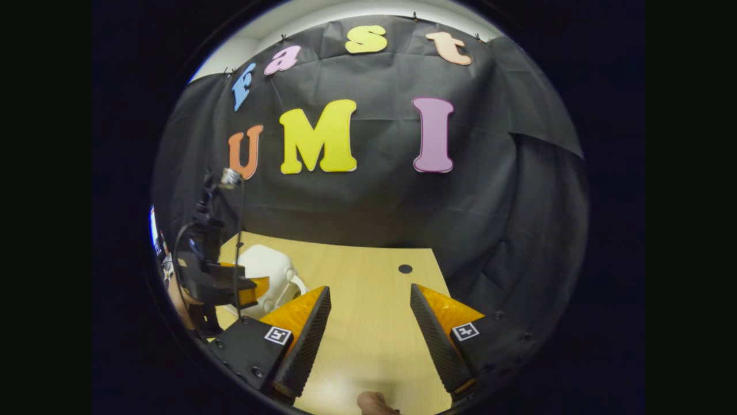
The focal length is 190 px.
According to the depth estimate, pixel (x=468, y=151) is 61 cm from the camera.
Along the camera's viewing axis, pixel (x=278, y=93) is 59 cm out.
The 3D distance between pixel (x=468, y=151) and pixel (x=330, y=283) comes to 76 cm.
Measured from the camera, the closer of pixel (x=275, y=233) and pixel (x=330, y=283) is pixel (x=330, y=283).
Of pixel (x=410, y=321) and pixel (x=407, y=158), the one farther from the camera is pixel (x=407, y=158).
